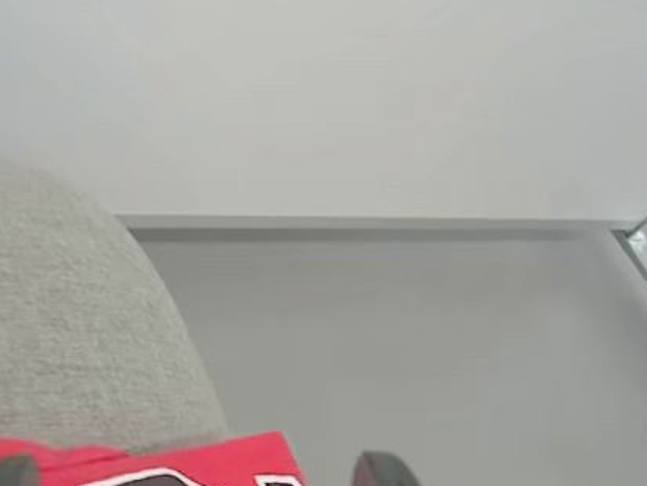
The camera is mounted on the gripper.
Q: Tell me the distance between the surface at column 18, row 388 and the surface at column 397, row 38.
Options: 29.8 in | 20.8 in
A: 20.8 in
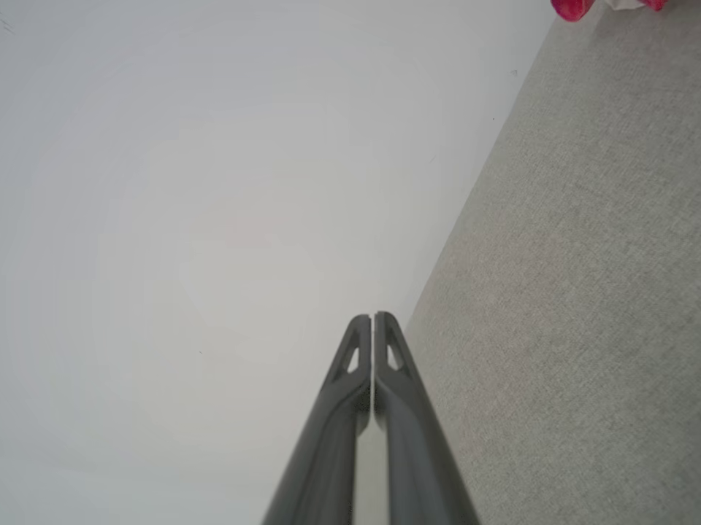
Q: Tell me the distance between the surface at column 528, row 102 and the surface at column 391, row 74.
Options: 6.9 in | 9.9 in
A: 9.9 in
